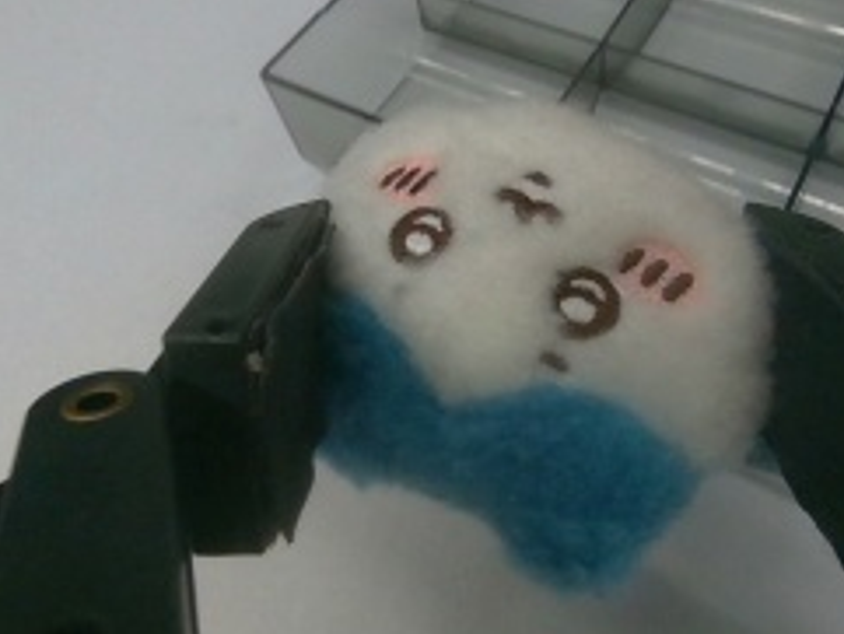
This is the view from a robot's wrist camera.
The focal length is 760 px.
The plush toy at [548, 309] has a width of 1.9 inches.
